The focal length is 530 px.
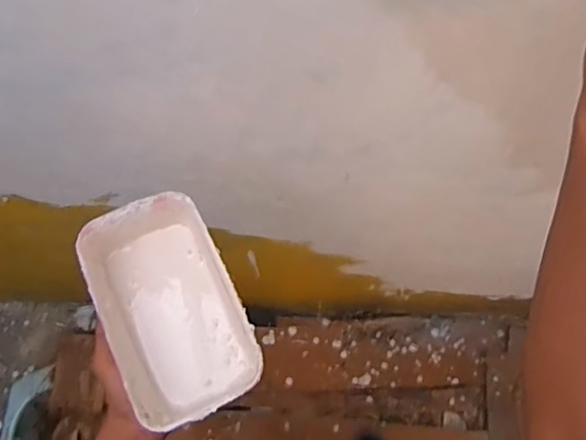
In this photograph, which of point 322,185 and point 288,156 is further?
point 322,185

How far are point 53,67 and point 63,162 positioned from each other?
0.205m

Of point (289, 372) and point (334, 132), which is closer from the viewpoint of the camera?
point (334, 132)

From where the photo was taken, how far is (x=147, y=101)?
54.6 cm

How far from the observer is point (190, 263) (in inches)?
20.70

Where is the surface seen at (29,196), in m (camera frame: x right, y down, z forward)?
(-0.407, -0.038, 0.818)

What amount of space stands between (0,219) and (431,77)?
107.5 cm

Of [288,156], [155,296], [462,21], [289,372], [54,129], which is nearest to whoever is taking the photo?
[462,21]

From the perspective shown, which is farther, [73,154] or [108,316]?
[73,154]

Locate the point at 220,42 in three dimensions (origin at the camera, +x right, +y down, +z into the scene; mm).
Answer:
(-65, -158, 462)

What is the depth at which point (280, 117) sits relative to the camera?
592 mm

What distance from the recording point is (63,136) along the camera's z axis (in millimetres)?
626

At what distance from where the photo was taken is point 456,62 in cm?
51.0

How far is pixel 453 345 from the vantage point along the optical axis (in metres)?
1.510

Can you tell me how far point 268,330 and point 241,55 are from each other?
1.098 metres

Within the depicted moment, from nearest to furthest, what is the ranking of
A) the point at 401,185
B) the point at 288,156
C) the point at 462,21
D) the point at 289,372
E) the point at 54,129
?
the point at 462,21, the point at 54,129, the point at 288,156, the point at 401,185, the point at 289,372

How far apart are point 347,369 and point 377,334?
0.128 meters

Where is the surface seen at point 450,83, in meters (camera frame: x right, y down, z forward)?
(0.160, -0.140, 0.538)

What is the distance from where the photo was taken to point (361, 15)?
44.6 centimetres

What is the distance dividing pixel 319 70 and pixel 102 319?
0.986 feet

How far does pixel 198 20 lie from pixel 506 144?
413mm

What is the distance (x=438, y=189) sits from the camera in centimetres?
73.8

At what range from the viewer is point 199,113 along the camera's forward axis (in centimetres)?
57.2
